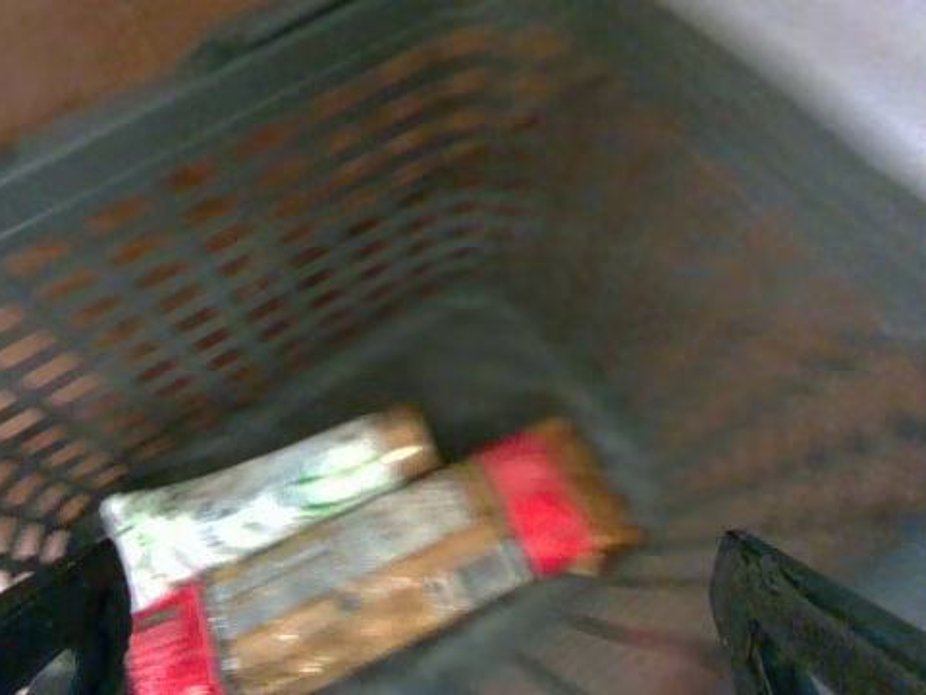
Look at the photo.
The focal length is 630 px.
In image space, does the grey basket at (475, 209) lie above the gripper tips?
yes
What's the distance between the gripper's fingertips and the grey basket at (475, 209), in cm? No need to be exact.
roughly 35 centimeters
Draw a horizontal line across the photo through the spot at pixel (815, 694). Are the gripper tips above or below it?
above
